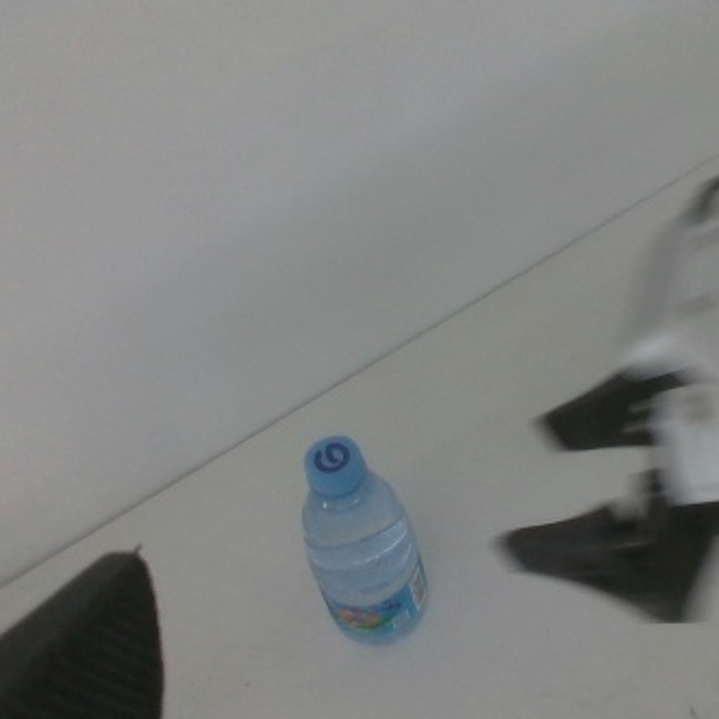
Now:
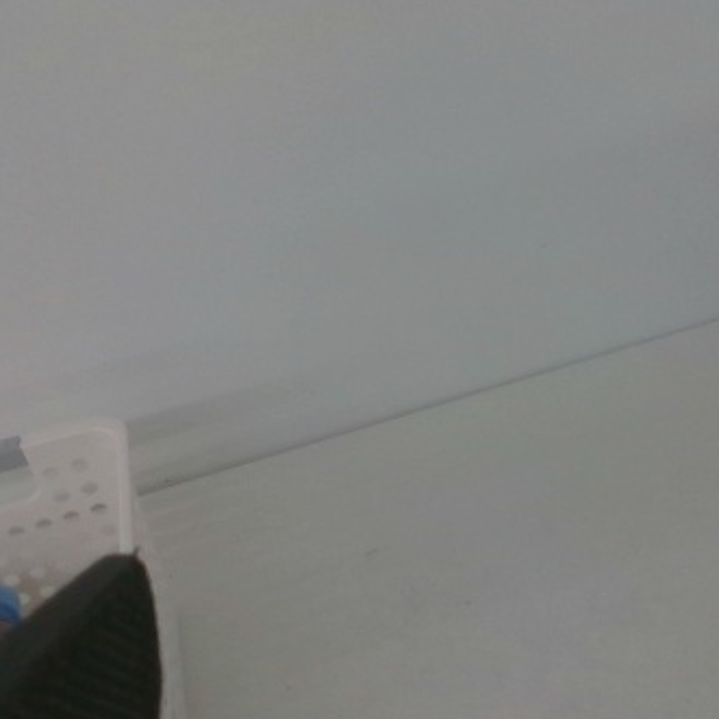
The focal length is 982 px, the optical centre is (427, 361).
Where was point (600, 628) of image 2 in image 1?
[368, 683]
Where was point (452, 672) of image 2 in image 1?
out of view
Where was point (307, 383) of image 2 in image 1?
[45, 506]
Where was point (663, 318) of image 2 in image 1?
[378, 350]
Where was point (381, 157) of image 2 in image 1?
[62, 294]
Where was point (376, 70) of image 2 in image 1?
[34, 222]
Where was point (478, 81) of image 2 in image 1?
[143, 205]
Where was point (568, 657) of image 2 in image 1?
out of view
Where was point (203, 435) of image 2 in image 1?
out of view
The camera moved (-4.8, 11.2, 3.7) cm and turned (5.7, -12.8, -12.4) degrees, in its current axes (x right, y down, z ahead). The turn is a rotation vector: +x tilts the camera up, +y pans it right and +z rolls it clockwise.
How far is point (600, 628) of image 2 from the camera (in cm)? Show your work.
Match in image 1: (368, 683)
Lens distortion: small
Corrected for the turn = (368, 683) rotated by (-5.7, 12.8, 12.4) degrees = (507, 799)
Disparity in y = 799 − 628 = 171 px
Pixels from centre = 799 − 361 = 438 px
Depth = (focal length × move down − pixels from centre × move ahead) ÷ disparity = (982 × 11.2 − 438 × 3.7) ÷ 171 = (10998.4 − 1620.6) ÷ 171 = 9377.8 ÷ 171 = 54.8 cm
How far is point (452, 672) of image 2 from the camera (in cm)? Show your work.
Match in image 1: out of view, so can't triangulate
Depth ≈ 54.2 cm
